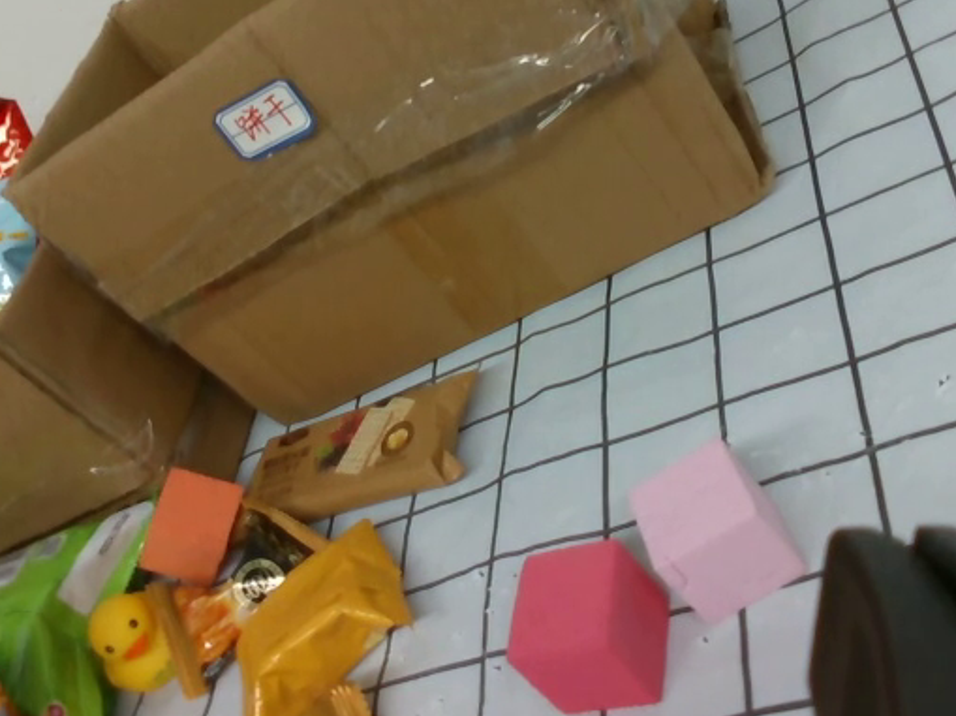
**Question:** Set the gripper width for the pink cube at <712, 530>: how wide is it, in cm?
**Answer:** 4.3 cm

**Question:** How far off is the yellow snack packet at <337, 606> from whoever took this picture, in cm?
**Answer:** 42.7 cm

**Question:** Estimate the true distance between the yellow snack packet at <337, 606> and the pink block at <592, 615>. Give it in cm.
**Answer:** 11.9 cm

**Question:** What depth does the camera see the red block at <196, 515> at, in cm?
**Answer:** 53.0 cm

